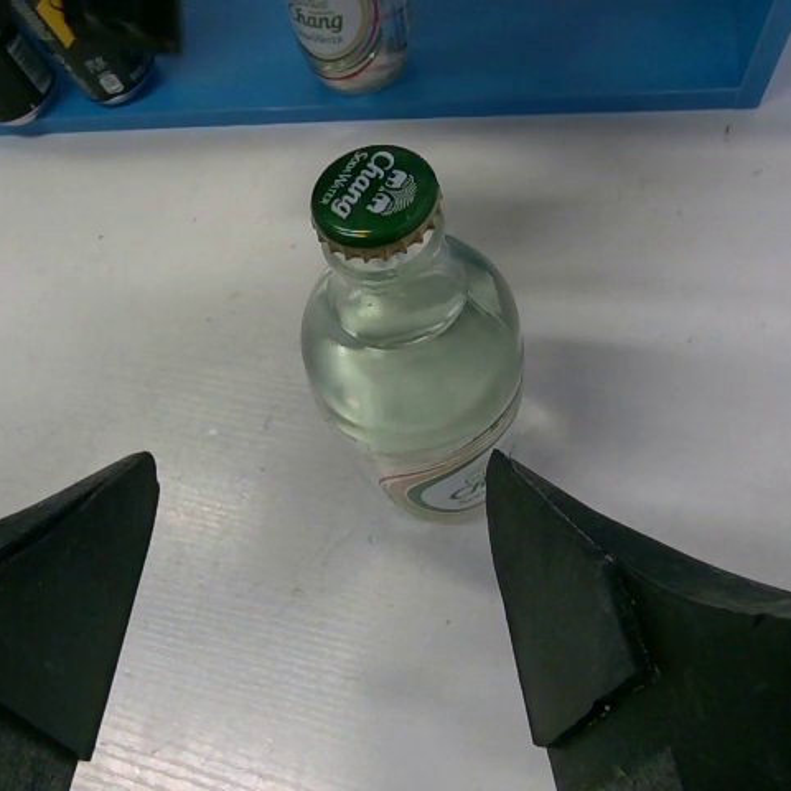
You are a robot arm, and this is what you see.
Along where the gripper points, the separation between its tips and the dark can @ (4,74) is 0.323 m.
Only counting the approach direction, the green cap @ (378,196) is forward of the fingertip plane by 0.036 m.
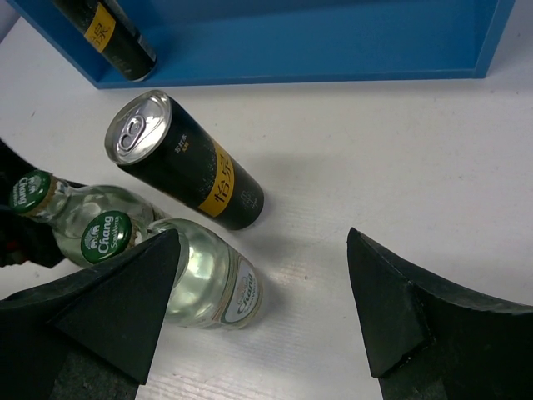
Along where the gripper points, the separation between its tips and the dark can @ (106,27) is 0.310 m.
